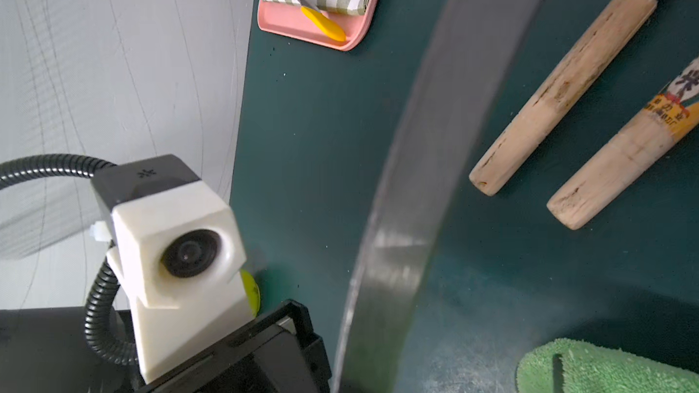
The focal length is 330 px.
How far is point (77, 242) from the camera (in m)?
0.56
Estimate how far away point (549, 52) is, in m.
0.22
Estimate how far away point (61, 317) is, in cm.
15.7
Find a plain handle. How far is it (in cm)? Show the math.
Location: (631, 7)
Edge pixels: (547, 78), (576, 102)
Size in pixels = sqrt((576 - 547)^2 + (102 - 78)^2) = 38 px
Actual size ≈ 2.1 cm
Distance from the camera = focal length * actual size / size in pixels = 330 * 2.1 / 38 = 18.2 cm
